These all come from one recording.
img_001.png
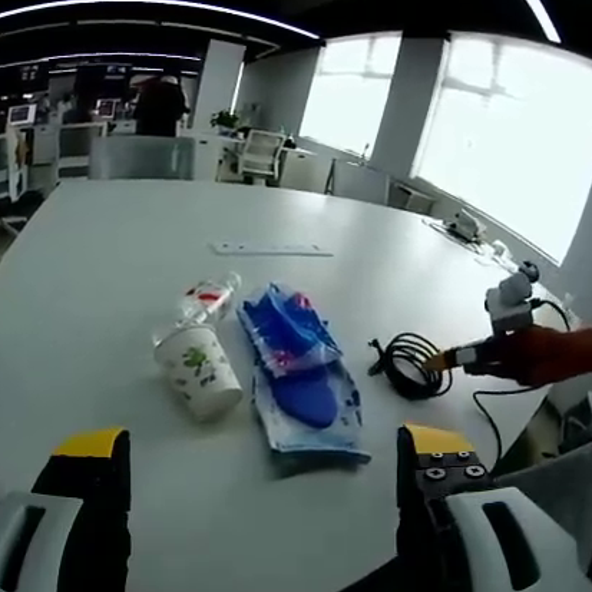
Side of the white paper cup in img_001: left.
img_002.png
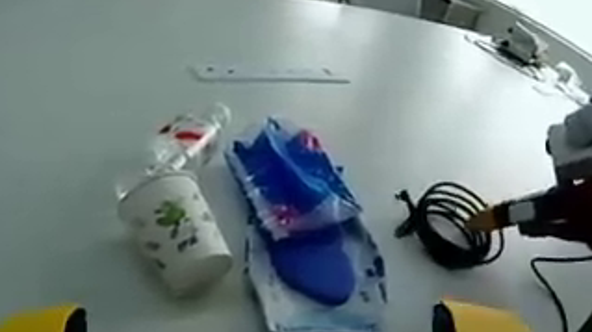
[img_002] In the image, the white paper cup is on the left.
